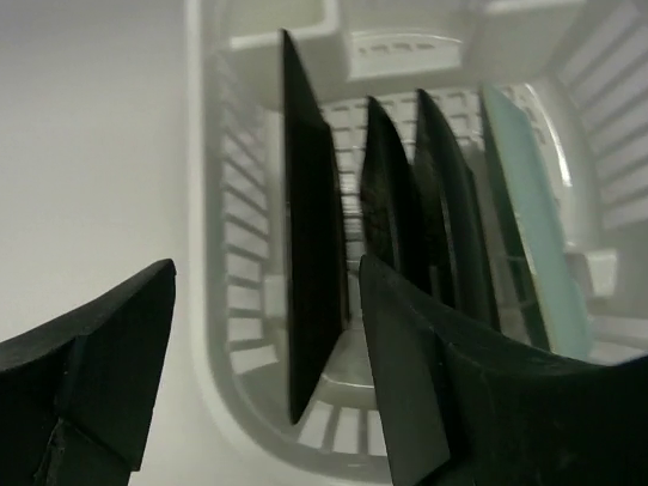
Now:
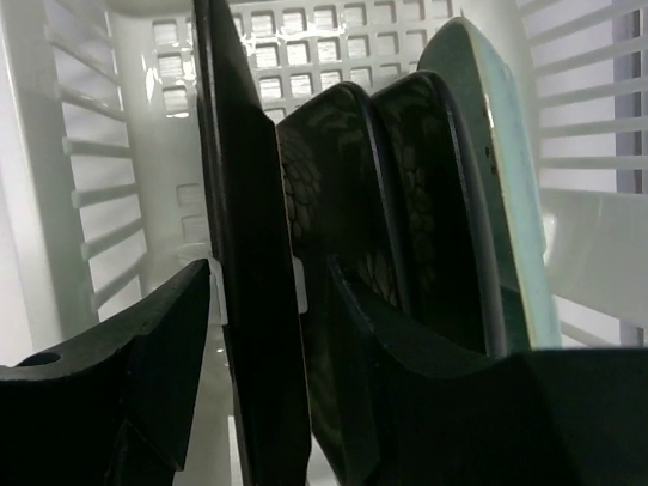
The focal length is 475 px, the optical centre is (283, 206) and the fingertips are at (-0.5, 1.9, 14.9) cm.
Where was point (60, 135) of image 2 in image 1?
[219, 178]
